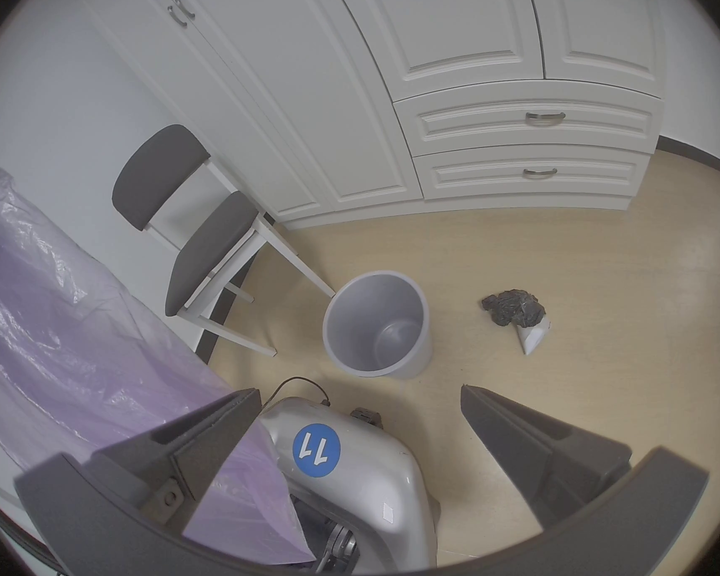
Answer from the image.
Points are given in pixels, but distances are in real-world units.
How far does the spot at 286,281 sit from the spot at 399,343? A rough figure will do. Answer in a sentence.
Measured in 3D, the distance from the spot at 399,343 to the spot at 286,281 is 62 cm.
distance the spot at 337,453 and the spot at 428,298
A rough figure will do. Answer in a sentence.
The estimated distance from the spot at 428,298 to the spot at 337,453 is 49 cm.
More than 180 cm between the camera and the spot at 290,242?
no
